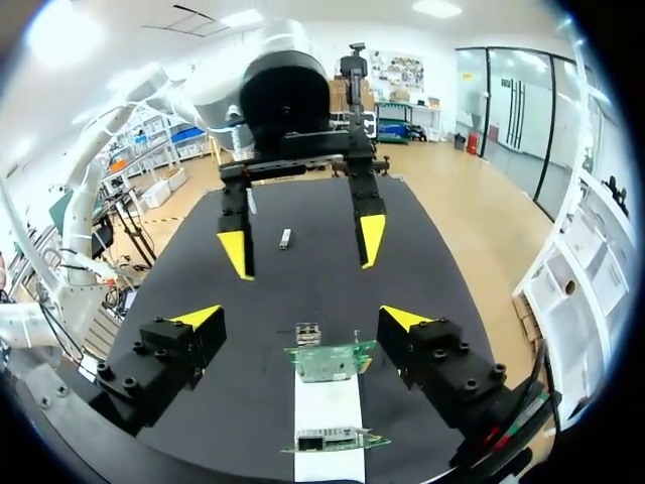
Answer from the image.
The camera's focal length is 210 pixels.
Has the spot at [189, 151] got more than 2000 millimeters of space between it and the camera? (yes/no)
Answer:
Yes.
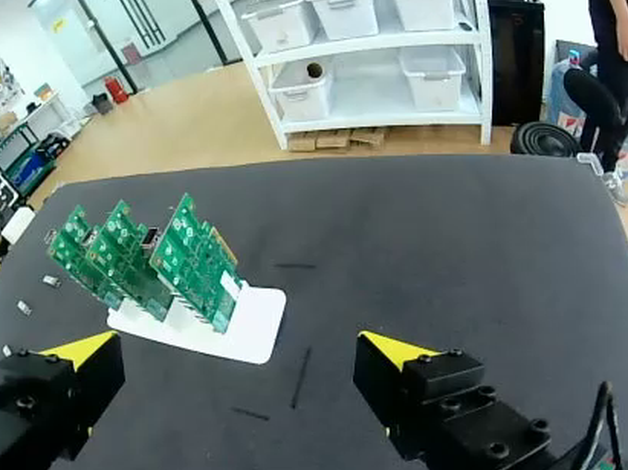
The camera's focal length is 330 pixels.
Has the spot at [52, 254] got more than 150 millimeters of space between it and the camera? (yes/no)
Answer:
Yes.
